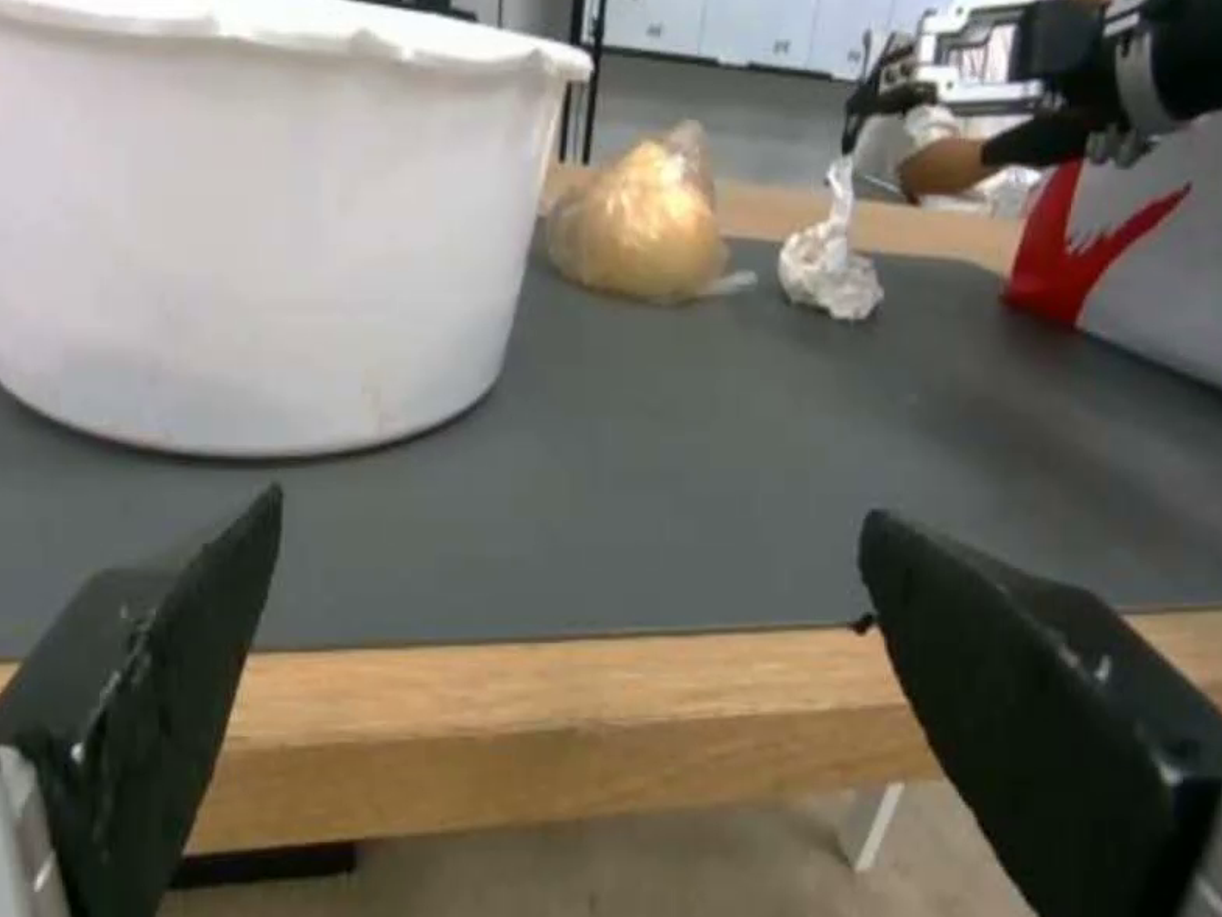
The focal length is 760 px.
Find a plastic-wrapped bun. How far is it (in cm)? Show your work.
Location: (632, 232)
Opposite edges: (547, 237), (714, 205)
Apparent size = sqrt((714 - 547)^2 + (237 - 205)^2) = 170 px
Actual size ≈ 9.0 cm
Distance = focal length * actual size / apparent size = 760 * 9.0 / 170 = 40.2 cm
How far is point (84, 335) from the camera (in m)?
0.200
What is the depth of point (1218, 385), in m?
0.409
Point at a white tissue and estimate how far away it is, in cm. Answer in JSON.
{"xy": [824, 276], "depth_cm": 43.0}
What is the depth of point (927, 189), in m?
1.926
